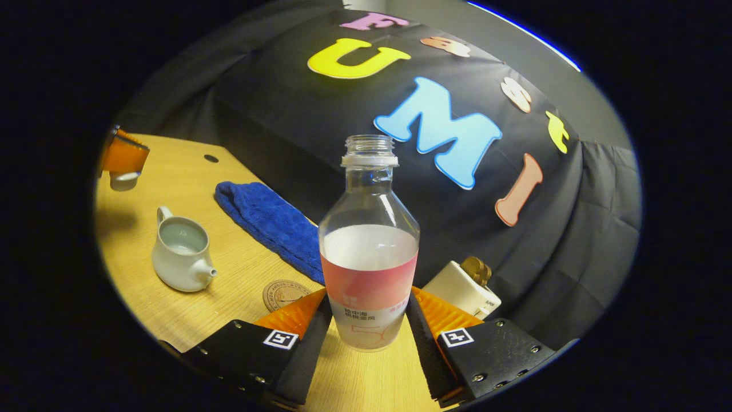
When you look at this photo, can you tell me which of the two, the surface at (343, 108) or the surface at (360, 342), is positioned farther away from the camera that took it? the surface at (343, 108)
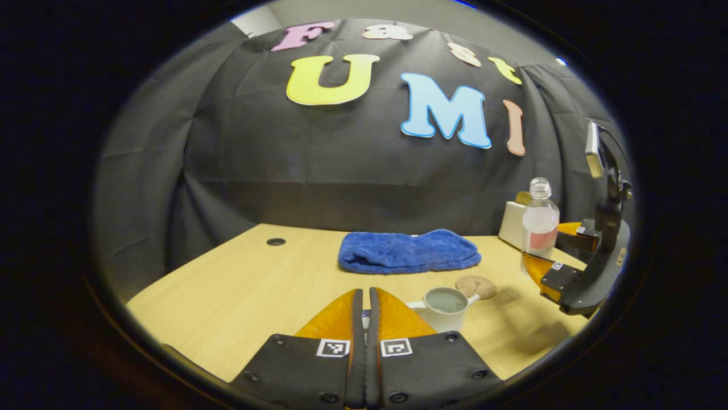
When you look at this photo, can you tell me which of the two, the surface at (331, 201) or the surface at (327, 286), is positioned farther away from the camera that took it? the surface at (331, 201)
